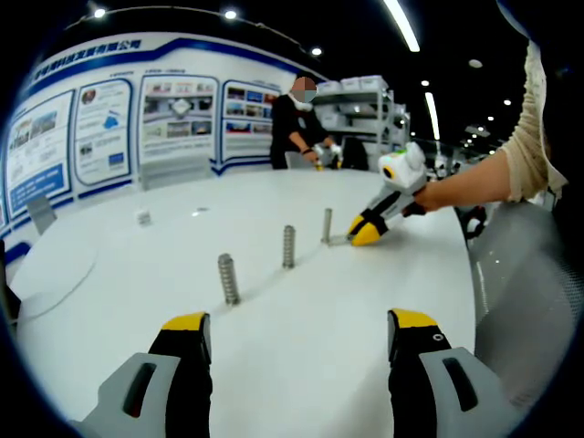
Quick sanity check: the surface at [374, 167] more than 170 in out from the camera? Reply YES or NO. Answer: NO.
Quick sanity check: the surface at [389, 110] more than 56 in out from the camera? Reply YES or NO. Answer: YES.
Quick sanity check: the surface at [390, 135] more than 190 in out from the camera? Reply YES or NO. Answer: NO.
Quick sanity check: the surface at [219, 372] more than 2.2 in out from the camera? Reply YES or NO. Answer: YES.
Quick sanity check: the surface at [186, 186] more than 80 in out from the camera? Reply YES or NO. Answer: NO.
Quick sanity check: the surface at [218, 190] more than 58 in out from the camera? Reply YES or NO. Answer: NO.
